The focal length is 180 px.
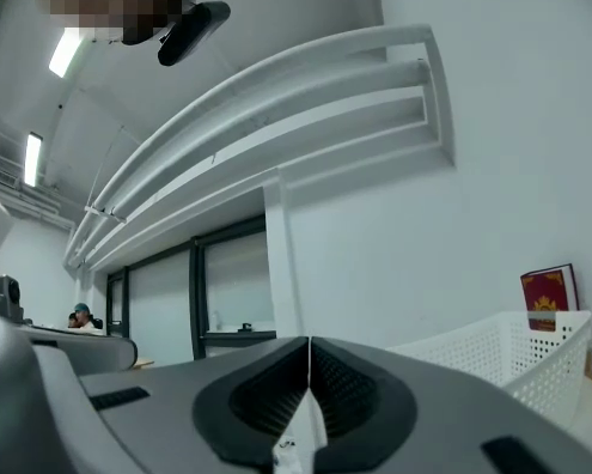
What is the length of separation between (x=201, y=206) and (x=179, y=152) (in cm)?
39.6

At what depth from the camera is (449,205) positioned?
66.9 cm

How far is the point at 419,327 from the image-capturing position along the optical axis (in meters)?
0.57

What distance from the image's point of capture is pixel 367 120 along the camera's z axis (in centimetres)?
91.3

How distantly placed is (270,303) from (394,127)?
1.33 m

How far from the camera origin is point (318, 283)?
2.582 feet

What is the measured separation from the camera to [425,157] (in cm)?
77.9

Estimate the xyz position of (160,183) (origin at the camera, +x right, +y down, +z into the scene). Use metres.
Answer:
(-0.924, -0.368, 1.068)

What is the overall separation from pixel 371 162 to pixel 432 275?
0.64 meters

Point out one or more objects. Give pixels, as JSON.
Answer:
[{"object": "basket", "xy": [500, 358]}]

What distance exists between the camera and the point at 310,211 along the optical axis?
0.92 meters

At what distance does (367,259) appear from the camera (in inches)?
29.15

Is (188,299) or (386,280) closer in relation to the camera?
(386,280)

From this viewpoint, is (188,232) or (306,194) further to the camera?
(188,232)

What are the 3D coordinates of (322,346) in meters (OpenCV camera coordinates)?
(0.014, 0.063, 0.092)

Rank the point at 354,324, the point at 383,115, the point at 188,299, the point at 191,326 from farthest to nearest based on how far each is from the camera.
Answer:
1. the point at 188,299
2. the point at 191,326
3. the point at 383,115
4. the point at 354,324

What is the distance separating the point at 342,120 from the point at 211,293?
1.50 m

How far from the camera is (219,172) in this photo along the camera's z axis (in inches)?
45.25
